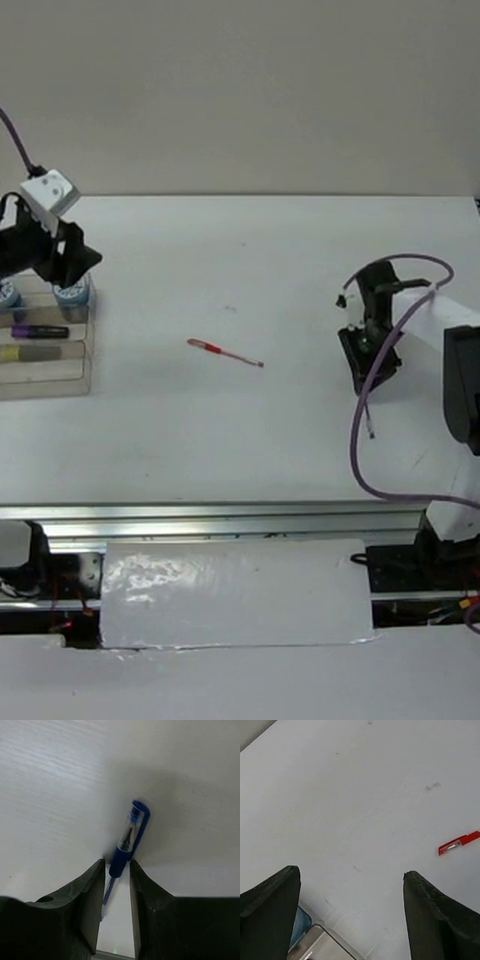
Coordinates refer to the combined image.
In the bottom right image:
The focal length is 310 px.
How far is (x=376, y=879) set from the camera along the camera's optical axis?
0.444 metres

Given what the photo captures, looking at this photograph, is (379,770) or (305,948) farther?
(379,770)

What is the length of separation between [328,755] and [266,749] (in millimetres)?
119

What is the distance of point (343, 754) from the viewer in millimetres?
528

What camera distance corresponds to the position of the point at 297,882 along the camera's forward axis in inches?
5.93

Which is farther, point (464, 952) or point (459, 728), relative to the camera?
point (459, 728)

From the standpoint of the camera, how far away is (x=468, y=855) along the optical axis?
436mm

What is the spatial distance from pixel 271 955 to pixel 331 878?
1.135 feet

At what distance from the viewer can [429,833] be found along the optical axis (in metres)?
0.456

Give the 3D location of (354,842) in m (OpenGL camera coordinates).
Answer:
(-0.008, -0.004, -0.469)

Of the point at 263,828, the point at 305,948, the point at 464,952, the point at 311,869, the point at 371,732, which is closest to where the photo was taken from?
the point at 464,952

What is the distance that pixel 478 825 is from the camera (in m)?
0.449

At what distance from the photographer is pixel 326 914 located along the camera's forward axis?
17.23 inches

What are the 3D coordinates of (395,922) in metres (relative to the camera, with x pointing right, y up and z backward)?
(0.049, -0.113, -0.420)

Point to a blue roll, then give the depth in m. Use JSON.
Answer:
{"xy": [302, 925], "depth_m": 0.374}

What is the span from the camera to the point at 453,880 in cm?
42.7

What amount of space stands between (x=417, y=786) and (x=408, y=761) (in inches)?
1.94

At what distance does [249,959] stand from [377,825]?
393mm
